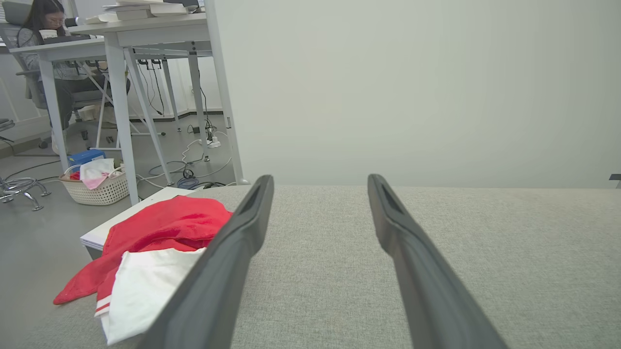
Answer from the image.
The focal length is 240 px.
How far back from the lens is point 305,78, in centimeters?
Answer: Around 64.9 cm.
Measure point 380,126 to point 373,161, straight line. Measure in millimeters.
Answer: My estimate is 109 mm.
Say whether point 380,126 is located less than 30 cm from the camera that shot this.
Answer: Nope
